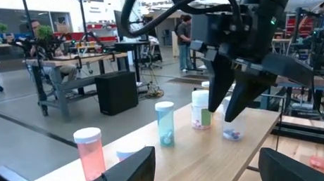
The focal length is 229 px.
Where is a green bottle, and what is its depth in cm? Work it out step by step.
Location: (165, 122)
Edge pixels: (164, 101), (164, 146)
Size in pixels = 146 - 101 = 45 px
Actual size ~ 6.6 cm
Distance = focal length * actual size / size in pixels = 229 * 6.6 / 45 = 33.6 cm
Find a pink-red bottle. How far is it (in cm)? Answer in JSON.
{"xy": [90, 152], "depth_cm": 23.8}
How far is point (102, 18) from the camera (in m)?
4.814
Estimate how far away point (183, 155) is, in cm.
30.8
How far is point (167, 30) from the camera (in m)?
5.938
